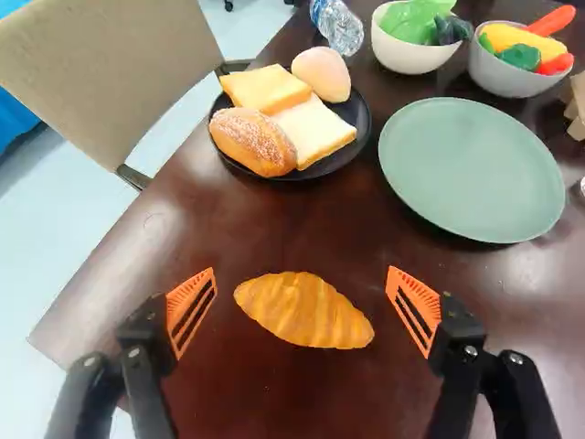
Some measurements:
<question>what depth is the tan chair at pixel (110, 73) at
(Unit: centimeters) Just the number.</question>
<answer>43.3</answer>
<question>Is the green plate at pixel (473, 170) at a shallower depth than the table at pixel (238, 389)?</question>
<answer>No.</answer>
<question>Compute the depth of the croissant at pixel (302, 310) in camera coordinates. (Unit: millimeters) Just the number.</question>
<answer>201</answer>
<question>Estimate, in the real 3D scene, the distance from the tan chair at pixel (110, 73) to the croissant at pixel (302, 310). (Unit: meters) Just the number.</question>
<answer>0.597</answer>
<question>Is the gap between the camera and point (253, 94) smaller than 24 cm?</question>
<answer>No.</answer>
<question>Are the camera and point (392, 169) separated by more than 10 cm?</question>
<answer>Yes.</answer>
